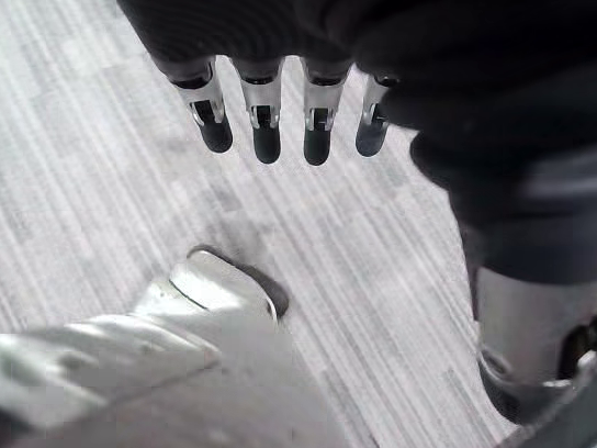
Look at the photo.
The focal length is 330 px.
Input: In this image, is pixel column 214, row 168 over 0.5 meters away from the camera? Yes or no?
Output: Yes.
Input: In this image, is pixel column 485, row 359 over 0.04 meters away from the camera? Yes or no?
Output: Yes.
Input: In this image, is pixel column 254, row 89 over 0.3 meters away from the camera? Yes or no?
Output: No.
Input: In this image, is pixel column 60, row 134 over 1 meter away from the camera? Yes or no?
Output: No.
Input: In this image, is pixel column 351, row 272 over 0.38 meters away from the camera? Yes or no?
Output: Yes.
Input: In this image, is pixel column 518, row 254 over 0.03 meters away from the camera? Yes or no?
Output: Yes.
